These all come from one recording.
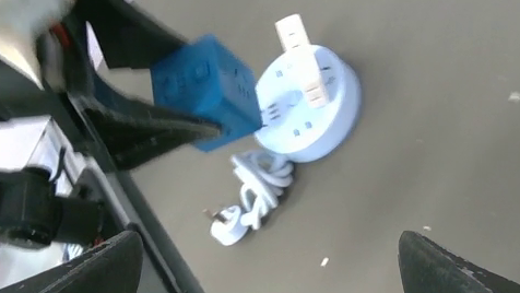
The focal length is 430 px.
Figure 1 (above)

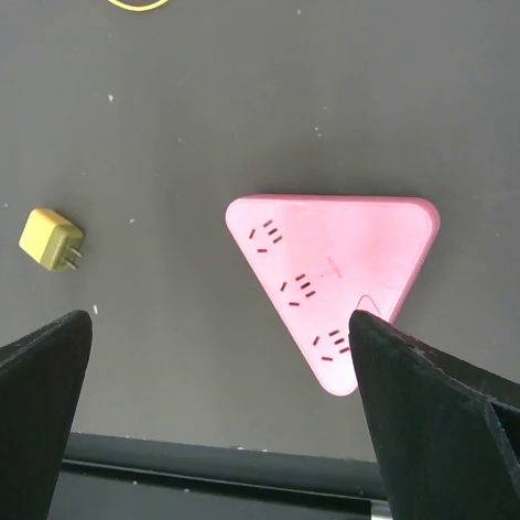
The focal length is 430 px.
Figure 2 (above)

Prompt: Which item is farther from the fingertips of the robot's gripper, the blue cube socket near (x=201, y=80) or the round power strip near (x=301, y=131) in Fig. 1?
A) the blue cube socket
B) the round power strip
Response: B

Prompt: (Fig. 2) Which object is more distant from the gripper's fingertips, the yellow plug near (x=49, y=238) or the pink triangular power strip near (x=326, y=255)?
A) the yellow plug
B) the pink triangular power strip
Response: A

